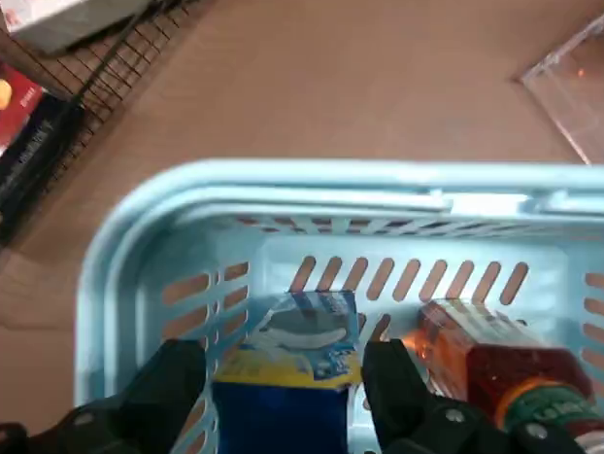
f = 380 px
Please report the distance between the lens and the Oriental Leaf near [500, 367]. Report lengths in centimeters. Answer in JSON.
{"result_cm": 18.0}
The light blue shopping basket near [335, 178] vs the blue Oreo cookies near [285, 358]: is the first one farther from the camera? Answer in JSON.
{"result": false}
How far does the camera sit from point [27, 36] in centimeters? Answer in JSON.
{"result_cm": 30.2}
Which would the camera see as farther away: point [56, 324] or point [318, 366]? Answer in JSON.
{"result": "point [56, 324]"}
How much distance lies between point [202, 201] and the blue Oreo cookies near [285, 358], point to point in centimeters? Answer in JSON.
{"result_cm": 7.7}
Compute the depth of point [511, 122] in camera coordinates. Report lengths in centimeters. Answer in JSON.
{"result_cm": 30.4}
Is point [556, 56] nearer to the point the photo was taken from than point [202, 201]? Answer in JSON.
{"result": false}
